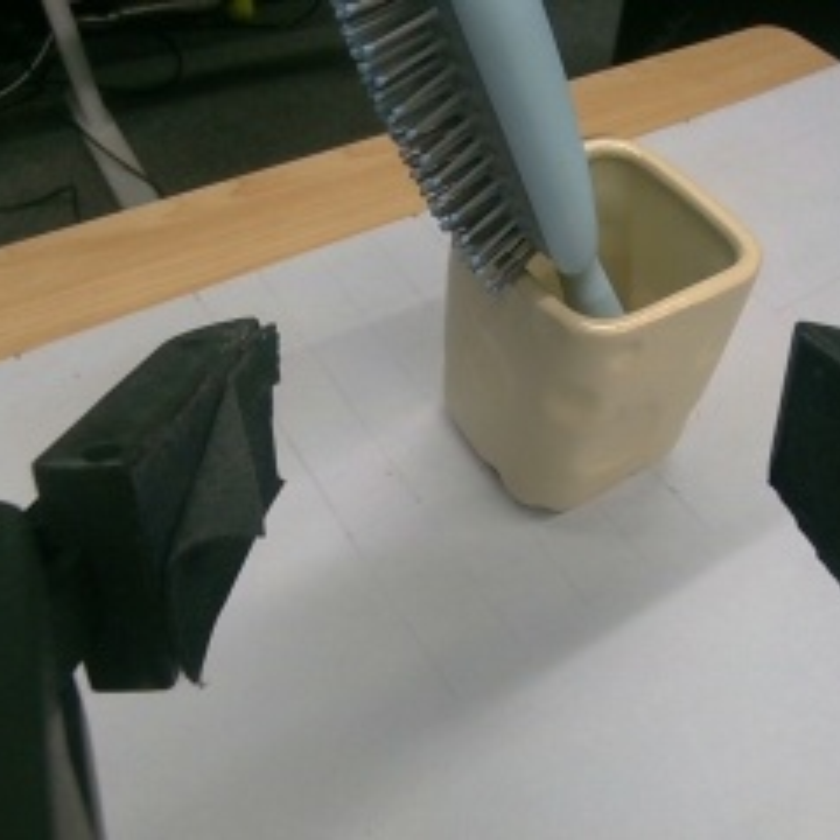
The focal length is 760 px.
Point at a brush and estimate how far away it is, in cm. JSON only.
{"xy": [456, 57], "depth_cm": 15.9}
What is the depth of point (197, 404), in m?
0.086
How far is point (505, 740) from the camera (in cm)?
24.9
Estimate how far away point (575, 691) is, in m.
0.260
